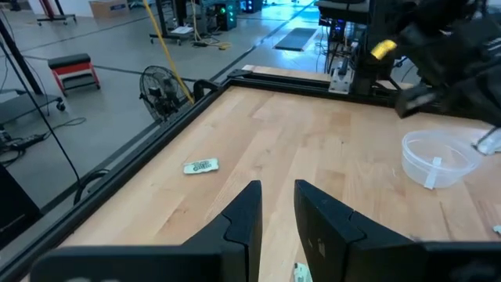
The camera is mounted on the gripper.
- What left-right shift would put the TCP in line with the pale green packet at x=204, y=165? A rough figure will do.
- Probably 4 in to the left.
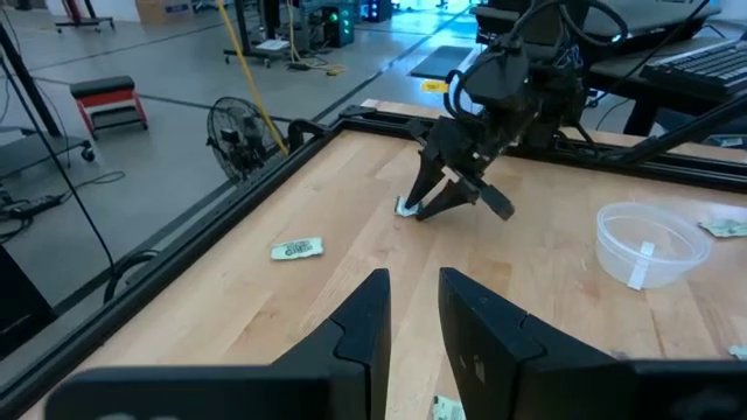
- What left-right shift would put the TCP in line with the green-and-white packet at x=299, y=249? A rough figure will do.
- Probably 4 in to the left.
